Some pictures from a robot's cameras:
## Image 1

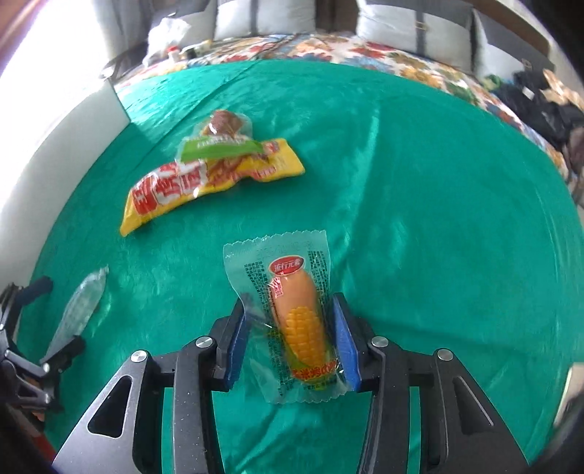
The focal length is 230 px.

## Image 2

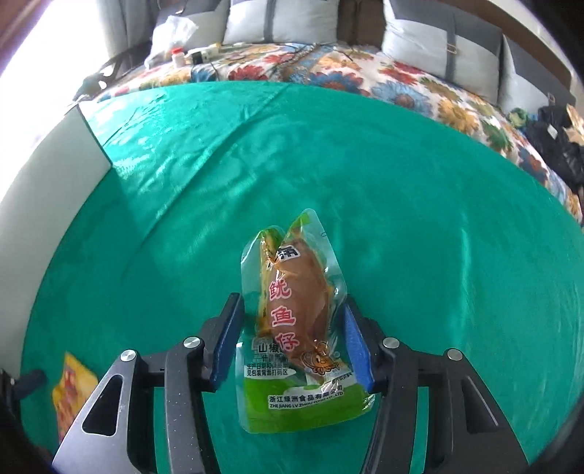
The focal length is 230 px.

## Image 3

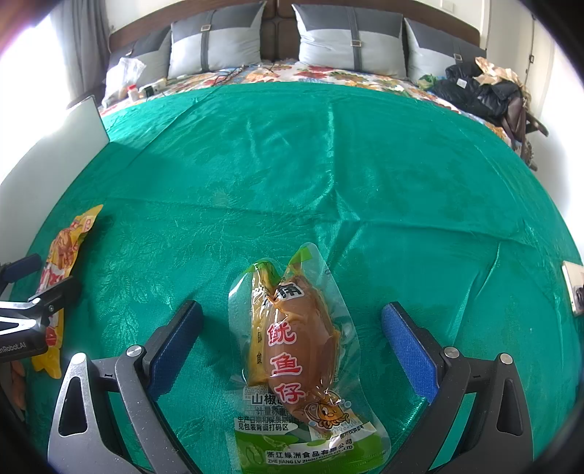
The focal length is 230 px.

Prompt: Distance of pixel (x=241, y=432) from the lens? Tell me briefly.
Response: The camera is separated from pixel (x=241, y=432) by 6.7 cm.

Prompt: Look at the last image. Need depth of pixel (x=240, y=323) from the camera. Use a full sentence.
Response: By my estimate, pixel (x=240, y=323) is 10.6 cm from the camera.

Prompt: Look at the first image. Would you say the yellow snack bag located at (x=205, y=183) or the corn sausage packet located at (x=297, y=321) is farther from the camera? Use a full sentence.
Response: Seen from the camera, of the yellow snack bag located at (x=205, y=183) and the corn sausage packet located at (x=297, y=321) the further one is the yellow snack bag.

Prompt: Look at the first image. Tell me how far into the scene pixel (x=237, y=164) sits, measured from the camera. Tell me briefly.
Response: The depth of pixel (x=237, y=164) is 15.7 cm.

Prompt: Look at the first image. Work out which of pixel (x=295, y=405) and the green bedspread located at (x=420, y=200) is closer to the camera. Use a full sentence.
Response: When pixel (x=295, y=405) and the green bedspread located at (x=420, y=200) are compared by distance to the camera, the closer is pixel (x=295, y=405).

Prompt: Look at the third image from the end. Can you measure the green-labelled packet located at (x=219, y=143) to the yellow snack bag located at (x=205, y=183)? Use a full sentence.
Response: A string stretched from the green-labelled packet located at (x=219, y=143) to the yellow snack bag located at (x=205, y=183) would measure 3.3 cm.

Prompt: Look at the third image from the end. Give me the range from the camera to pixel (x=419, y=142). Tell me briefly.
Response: Pixel (x=419, y=142) lies at roughly 18.3 cm from the camera.

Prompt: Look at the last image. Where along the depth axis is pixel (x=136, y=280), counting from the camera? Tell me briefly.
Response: The camera is separated from pixel (x=136, y=280) by 12.4 cm.

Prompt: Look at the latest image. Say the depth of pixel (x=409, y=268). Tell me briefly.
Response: The depth of pixel (x=409, y=268) is 12.5 cm.

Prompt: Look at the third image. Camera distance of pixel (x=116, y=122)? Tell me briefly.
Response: The photo places pixel (x=116, y=122) at a depth of 34.7 cm.

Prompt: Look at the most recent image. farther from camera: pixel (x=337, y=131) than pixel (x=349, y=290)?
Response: Yes

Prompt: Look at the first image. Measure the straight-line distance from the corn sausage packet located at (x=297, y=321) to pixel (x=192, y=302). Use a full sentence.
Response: As the crow flies, the corn sausage packet located at (x=297, y=321) to pixel (x=192, y=302) is 7.4 cm.

